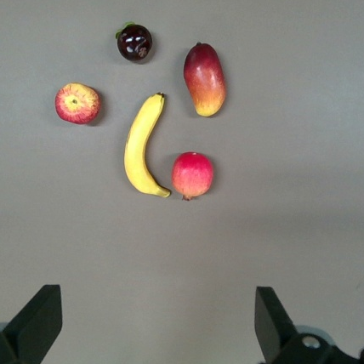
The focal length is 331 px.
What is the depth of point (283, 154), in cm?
62.0
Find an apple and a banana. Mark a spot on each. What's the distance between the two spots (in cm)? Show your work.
Apple: at (78, 104), depth ≈ 55.8 cm
Banana: at (140, 145), depth ≈ 59.1 cm
Offset in the image plane ≈ 12.2 cm
Depth offset = 59.1 - 55.8 = 3.3 cm
Straight-line distance = sqrt(offset in the image plane^2 + depth offset^2) = sqrt(12.2^2 + 3.3^2) = 12.6 cm
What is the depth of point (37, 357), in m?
0.126
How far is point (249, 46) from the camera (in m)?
0.594
